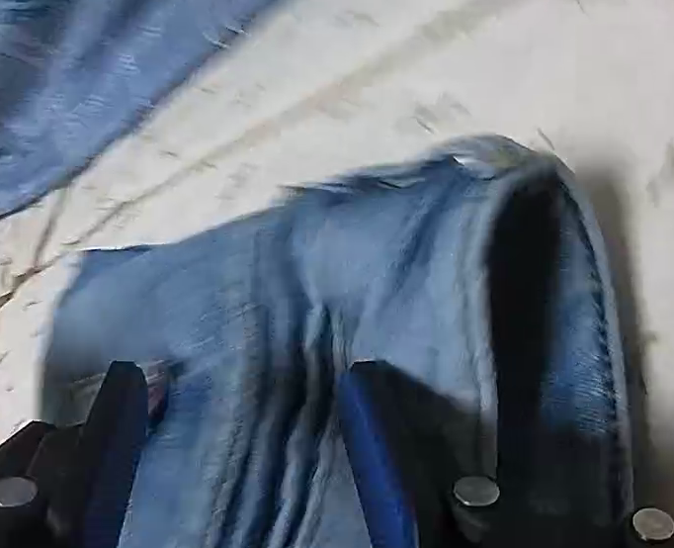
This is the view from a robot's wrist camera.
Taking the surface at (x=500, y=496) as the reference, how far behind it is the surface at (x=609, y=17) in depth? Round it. Around 8 centimetres
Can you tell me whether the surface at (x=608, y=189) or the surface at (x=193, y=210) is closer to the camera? The surface at (x=608, y=189)
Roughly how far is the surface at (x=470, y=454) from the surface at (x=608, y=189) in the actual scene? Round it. Around 8 centimetres
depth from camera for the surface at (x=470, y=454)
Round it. Around 10 centimetres
